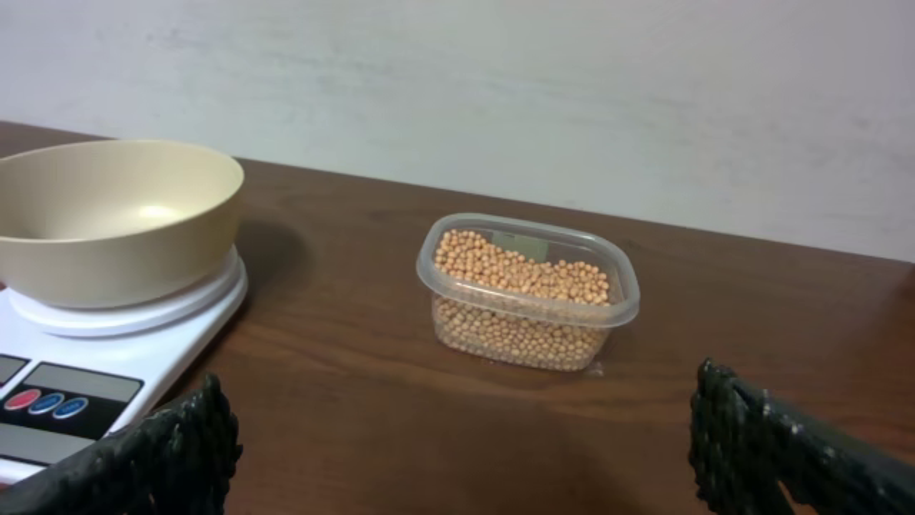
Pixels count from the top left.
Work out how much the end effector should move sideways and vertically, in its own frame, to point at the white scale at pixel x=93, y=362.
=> 218 millimetres to the left, then 103 millimetres down
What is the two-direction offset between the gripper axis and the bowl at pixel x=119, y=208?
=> 271 millimetres to the left, then 48 millimetres down
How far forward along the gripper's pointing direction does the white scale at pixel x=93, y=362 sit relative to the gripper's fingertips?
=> about 152 millimetres
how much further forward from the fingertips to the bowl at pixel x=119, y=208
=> about 279 millimetres
